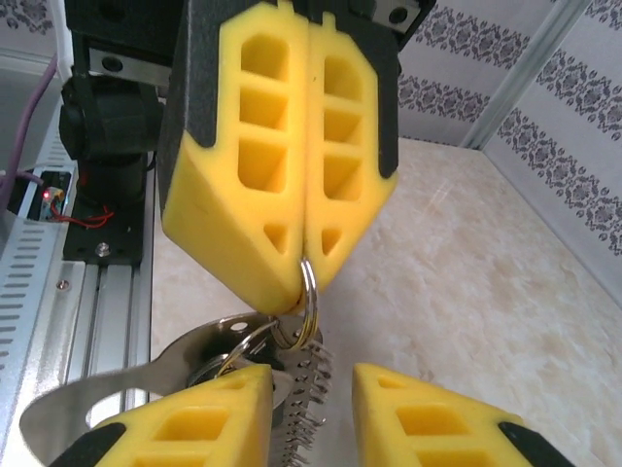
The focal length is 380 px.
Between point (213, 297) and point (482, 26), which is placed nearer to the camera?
point (213, 297)

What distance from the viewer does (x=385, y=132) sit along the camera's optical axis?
0.305 ft

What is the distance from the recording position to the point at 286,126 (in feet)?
0.27

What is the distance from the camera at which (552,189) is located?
770 mm

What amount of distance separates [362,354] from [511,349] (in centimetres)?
20.9

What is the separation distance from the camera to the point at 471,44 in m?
0.76

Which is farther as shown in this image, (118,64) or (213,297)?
(213,297)

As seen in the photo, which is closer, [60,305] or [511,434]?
[511,434]

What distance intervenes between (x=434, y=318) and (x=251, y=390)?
43.0 centimetres

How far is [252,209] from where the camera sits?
2.93 inches

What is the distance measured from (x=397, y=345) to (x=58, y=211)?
1.282 ft

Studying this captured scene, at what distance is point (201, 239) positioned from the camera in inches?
3.32

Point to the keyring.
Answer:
[309,288]

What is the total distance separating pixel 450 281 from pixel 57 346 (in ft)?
1.49

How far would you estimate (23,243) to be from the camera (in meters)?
0.36

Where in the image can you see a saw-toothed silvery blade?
[309,394]

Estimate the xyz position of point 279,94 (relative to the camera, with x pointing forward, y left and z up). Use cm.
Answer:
(8.0, 0.7, 3.0)

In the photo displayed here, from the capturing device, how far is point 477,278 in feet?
1.80

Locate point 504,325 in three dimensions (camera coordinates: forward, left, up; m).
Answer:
(0.499, -0.255, -0.115)
